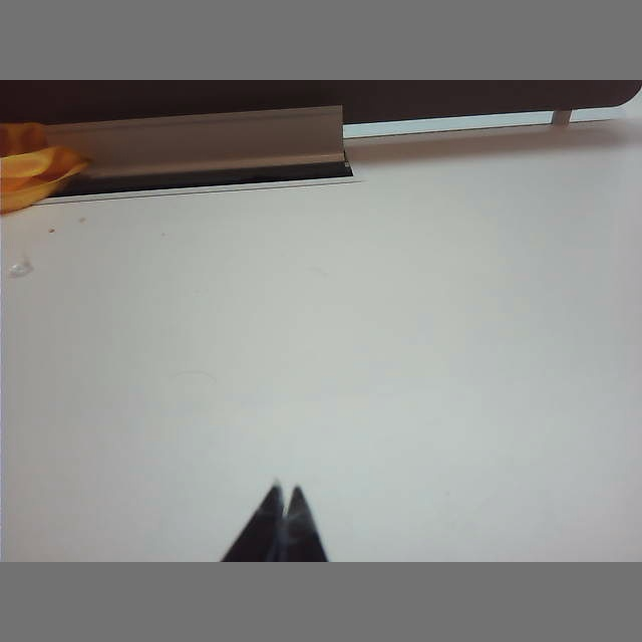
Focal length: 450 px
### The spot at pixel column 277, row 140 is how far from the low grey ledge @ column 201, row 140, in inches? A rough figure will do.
4 in

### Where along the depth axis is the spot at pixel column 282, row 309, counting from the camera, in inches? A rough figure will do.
13 in

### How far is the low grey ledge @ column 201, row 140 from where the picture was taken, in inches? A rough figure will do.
23 in

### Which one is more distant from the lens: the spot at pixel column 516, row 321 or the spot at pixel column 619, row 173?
The spot at pixel column 619, row 173

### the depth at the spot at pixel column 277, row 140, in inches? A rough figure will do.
23 in

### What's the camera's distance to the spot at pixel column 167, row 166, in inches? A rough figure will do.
23 in

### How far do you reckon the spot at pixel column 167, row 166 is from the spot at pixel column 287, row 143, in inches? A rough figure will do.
6 in

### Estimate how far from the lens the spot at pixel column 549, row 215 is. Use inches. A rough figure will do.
17 in

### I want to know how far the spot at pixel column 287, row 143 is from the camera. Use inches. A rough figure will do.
23 in

